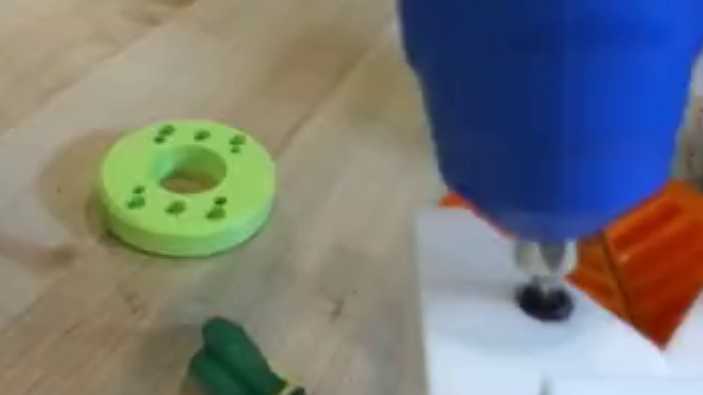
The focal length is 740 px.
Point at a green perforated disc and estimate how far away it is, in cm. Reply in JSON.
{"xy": [188, 172], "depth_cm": 40.6}
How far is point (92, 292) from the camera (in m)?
0.340
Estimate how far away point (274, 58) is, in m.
0.522
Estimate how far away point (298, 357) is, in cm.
33.0
